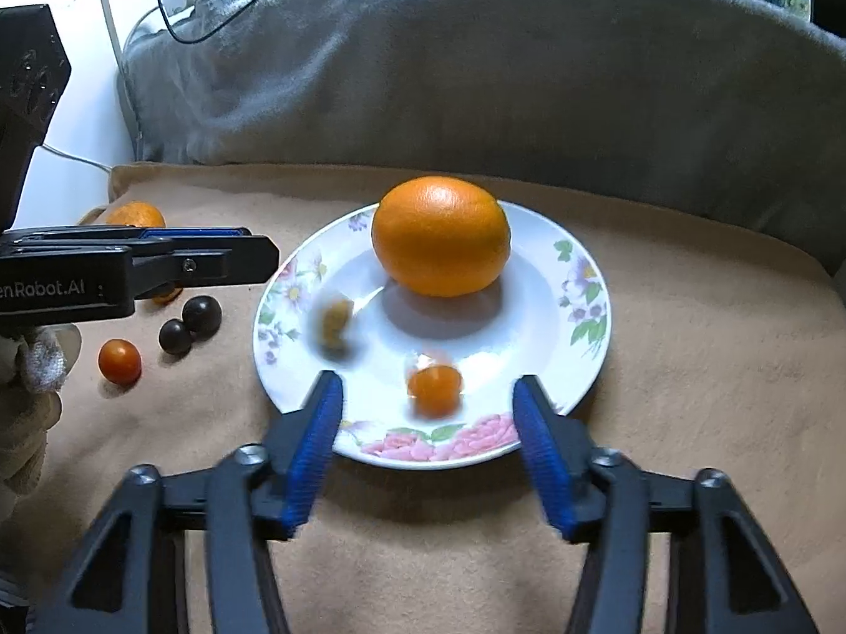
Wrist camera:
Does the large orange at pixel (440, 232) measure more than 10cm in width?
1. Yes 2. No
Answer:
2.
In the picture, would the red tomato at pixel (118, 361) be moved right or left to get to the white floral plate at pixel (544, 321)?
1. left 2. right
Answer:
2.
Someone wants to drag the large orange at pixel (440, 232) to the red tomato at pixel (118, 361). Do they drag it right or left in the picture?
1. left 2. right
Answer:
1.
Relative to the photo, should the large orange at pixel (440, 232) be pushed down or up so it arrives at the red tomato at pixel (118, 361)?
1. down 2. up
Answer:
1.
